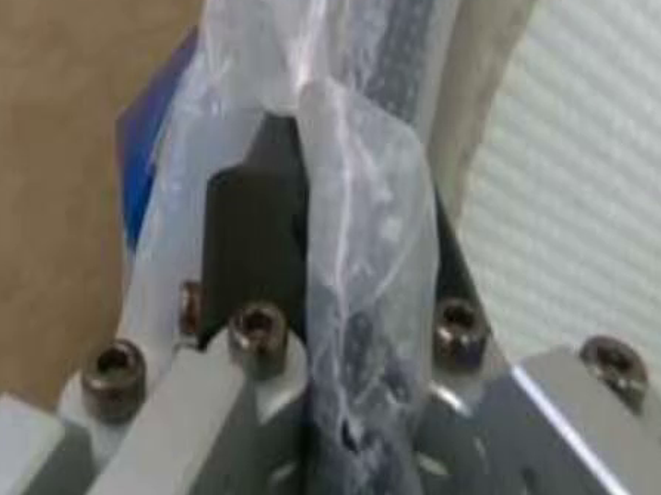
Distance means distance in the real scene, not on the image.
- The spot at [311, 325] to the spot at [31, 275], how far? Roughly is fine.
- Estimated: 34 cm.
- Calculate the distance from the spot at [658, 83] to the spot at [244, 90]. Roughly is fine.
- ~10 cm
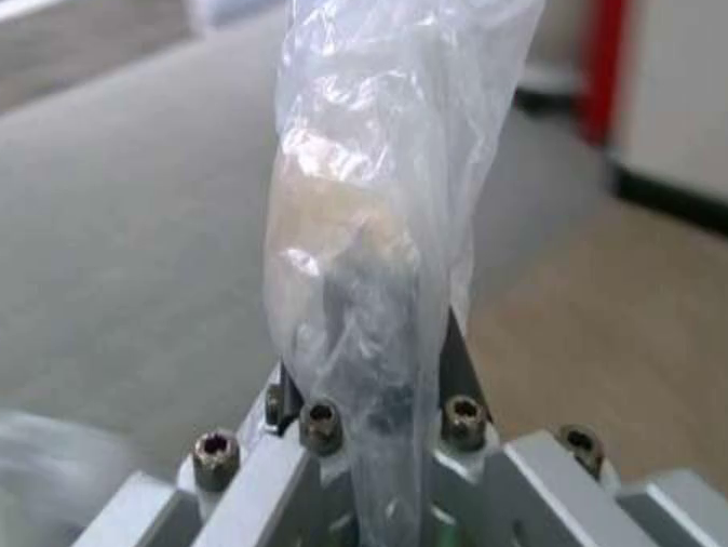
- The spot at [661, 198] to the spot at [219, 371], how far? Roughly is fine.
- Estimated: 81 cm.
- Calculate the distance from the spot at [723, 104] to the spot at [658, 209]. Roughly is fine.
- ~17 cm
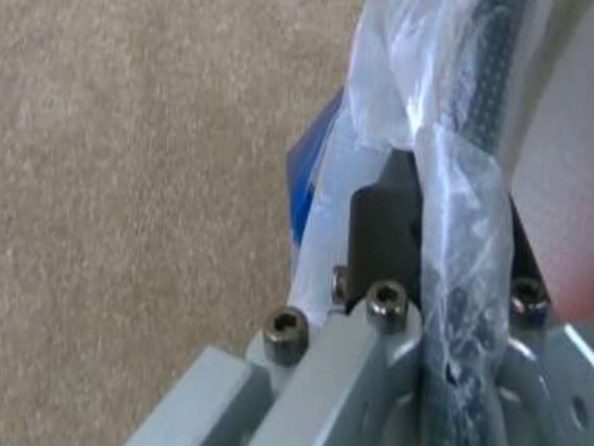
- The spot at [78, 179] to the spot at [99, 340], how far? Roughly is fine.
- Estimated: 10 cm.
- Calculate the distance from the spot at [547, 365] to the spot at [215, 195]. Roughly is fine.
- ~38 cm
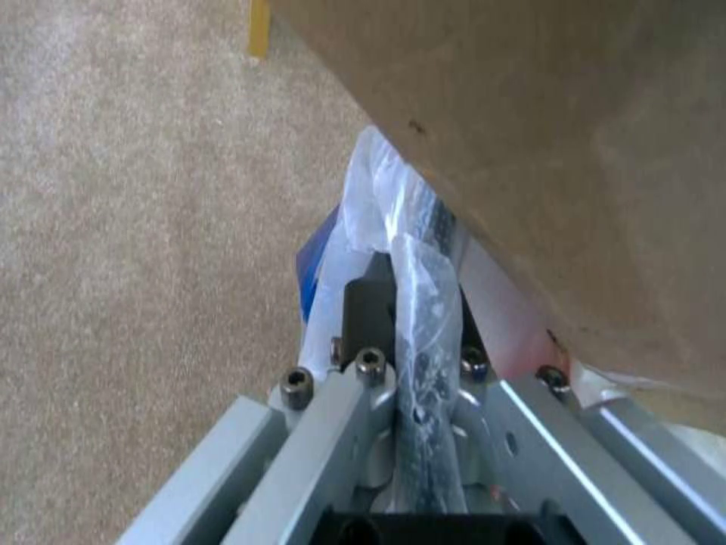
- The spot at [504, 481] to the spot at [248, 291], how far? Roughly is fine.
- Estimated: 38 cm.
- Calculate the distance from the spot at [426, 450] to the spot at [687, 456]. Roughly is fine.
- ~5 cm
